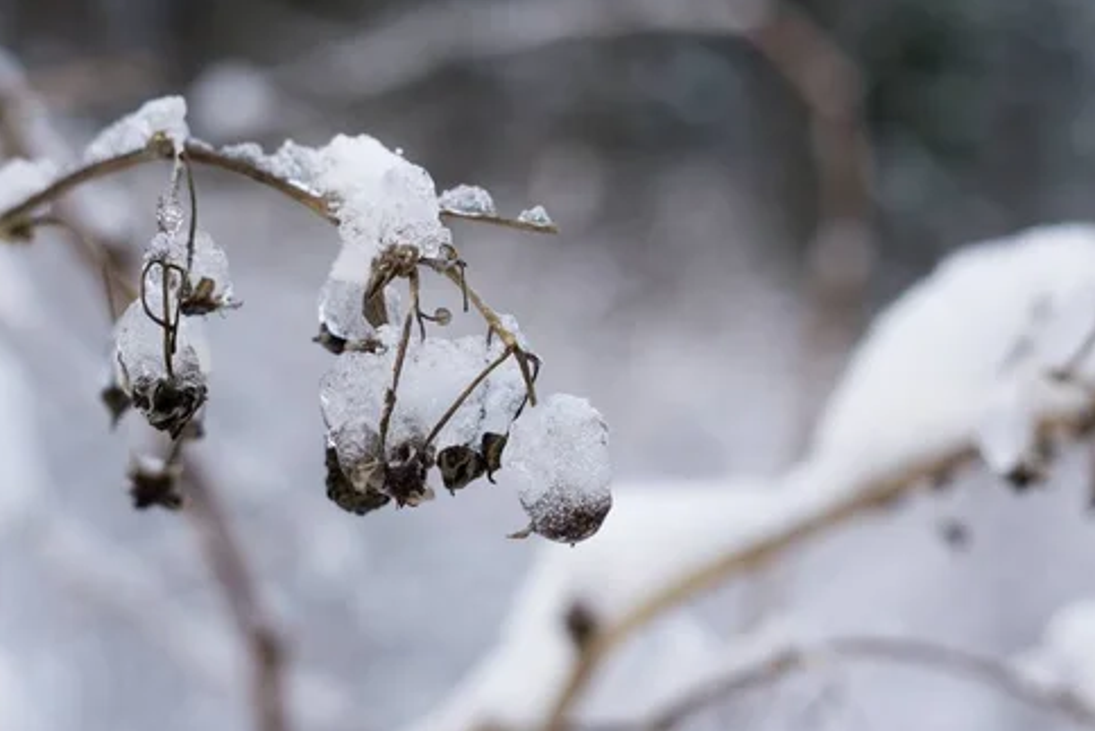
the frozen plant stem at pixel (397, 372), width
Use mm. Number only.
1
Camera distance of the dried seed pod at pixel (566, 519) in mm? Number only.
286
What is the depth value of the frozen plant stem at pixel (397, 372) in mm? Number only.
293
